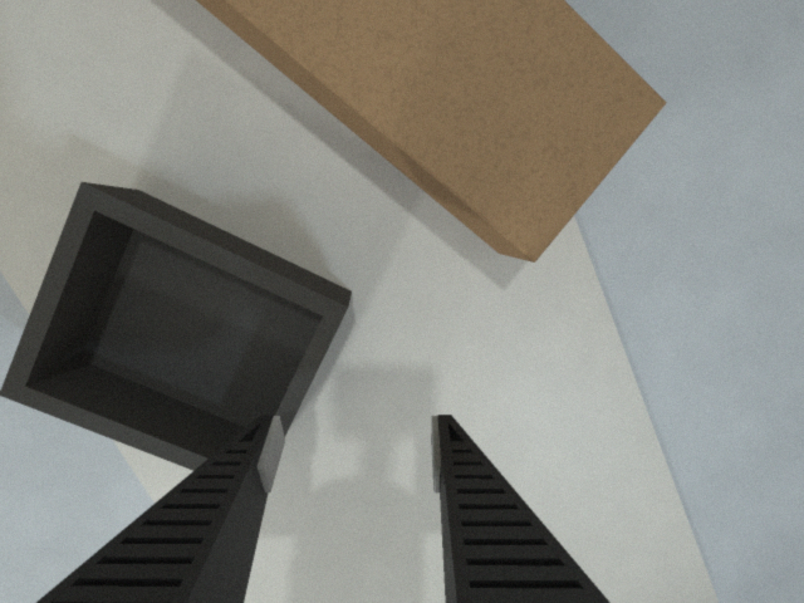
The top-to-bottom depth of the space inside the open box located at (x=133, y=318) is 3 centimetres.
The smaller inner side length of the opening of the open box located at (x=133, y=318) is 7 centimetres.
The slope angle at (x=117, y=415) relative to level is 89°.
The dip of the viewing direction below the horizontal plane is 79°.
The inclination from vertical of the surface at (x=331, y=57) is 90°.
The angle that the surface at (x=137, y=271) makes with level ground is 0°.
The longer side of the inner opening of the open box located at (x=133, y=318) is 9 centimetres.
